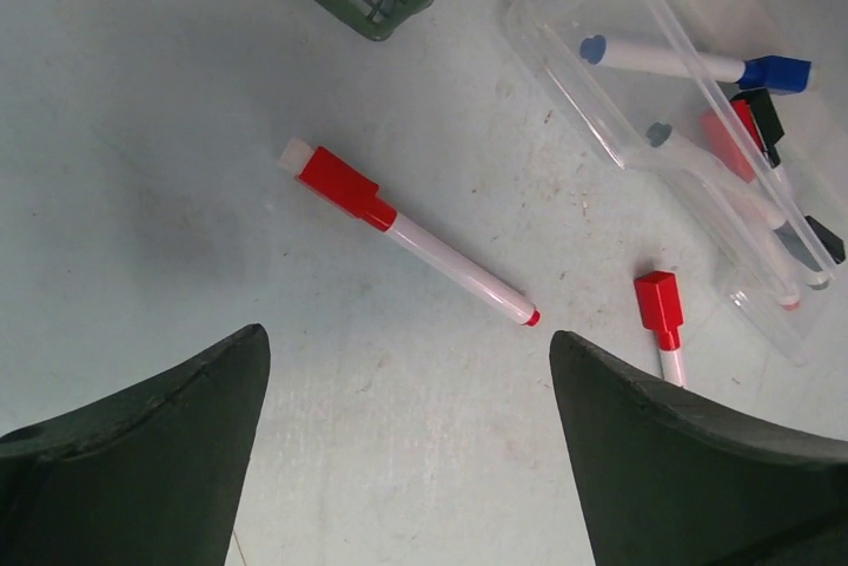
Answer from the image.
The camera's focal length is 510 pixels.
<question>Which half, bottom or top, does the blue-capped marker @ (779, 73) occupy after the frame is given a three-quarter turn anticlockwise?</question>
<answer>Bottom</answer>
<question>Compared with the blue-capped marker @ (779, 73), does the red-capped marker @ (315, 165) have more room between it and the photo's top edge?</question>
<answer>Yes</answer>
<question>If the image were rotated 180 degrees, which side of the red-capped marker @ (315, 165) would the blue-capped marker @ (779, 73) be on, right or left?</question>
<answer>Left</answer>
<question>If the photo were read like a map with north at the top, which of the blue-capped marker @ (779, 73) or the red-capped marker @ (315, 165) would be further south?</question>
<answer>The red-capped marker</answer>
